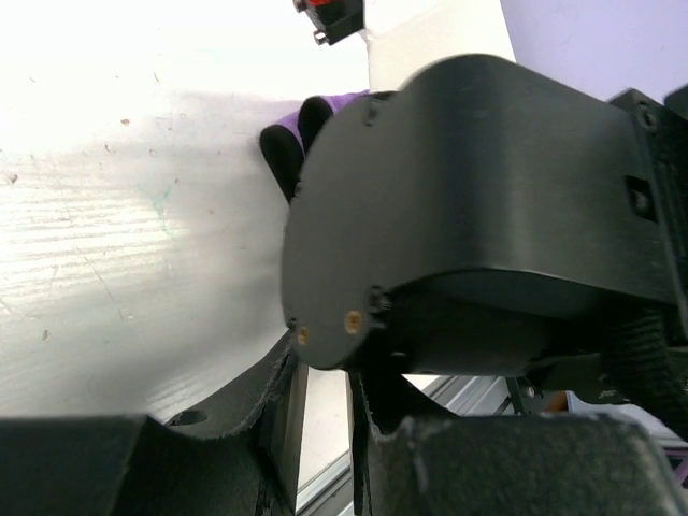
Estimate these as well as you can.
> How far back from the lens is point 662,335, in inches?
2.8 in
> How far back from the lens is point 33,189, in inches?
5.8 in
> How far back from the lens is point 385,330, in inches?
2.9 in
> How far back from the lens is point 249,91, in inches?
9.1 in
> How far back from the lens is point 487,254, in inches?
2.3 in
> How far back from the lens is point 374,36, in inches?
5.7 in
